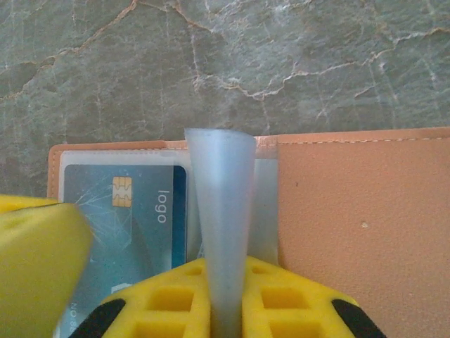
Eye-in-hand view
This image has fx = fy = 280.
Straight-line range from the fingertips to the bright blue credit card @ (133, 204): 4 centimeters.
